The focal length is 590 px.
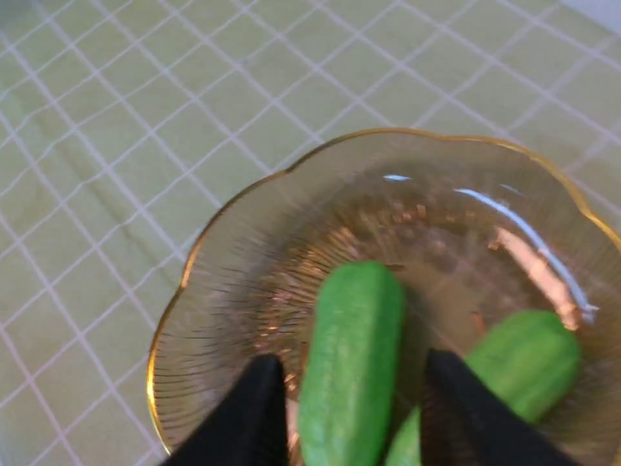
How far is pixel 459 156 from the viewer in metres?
0.325

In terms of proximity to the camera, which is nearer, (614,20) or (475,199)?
(475,199)

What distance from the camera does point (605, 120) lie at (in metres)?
0.354

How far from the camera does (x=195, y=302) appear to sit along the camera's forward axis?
33.9 centimetres

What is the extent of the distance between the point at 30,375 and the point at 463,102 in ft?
1.079

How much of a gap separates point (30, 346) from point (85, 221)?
0.092 meters

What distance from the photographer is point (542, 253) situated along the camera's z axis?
1.002 feet

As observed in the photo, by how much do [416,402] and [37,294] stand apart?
1.192 feet

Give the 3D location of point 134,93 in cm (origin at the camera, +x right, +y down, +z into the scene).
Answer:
(-13.8, -11.0, 47.1)

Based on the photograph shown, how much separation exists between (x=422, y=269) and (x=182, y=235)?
0.162 metres

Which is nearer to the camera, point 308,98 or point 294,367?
point 294,367

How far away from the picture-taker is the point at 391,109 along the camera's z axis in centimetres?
40.1

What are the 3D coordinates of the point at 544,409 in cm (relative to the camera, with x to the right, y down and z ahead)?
(10.5, 7.9, 25.8)

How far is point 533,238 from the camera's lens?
0.308 metres

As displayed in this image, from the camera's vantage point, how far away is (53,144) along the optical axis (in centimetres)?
46.6

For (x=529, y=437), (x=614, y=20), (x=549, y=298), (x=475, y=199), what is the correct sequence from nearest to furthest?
1. (x=529, y=437)
2. (x=549, y=298)
3. (x=475, y=199)
4. (x=614, y=20)

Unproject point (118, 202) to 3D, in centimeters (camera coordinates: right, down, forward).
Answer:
(-13.6, -2.1, 42.3)

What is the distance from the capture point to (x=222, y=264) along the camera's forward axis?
35.0 cm

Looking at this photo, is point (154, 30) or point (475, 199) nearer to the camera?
point (475, 199)

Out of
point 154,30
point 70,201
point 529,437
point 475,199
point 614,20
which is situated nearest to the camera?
point 529,437

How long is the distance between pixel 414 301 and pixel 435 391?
23.8cm

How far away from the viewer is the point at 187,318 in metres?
0.334

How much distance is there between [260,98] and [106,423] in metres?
0.243
